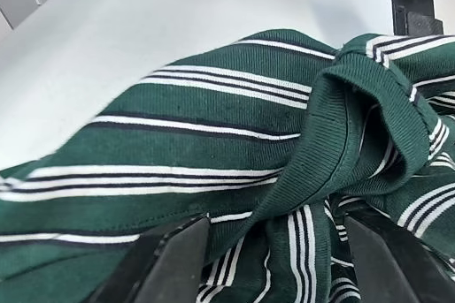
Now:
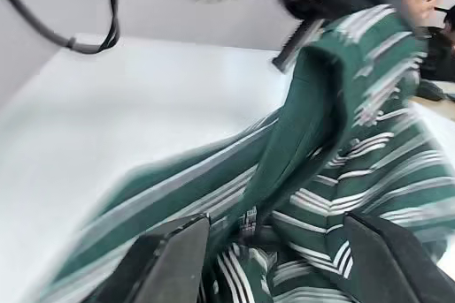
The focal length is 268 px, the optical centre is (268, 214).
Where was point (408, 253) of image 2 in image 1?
on the gripper
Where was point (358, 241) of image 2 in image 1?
on the gripper
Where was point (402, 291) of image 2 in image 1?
on the gripper
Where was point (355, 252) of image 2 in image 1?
on the gripper
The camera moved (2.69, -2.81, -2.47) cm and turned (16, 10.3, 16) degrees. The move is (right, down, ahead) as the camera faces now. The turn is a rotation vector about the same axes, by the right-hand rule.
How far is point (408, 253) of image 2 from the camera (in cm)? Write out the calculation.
In image 1: it moves with the camera, so can't triangulate
Depth by eye: about 6.6 cm
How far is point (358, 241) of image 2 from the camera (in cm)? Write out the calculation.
In image 1: it moves with the camera, so can't triangulate
Depth by eye: about 8.7 cm
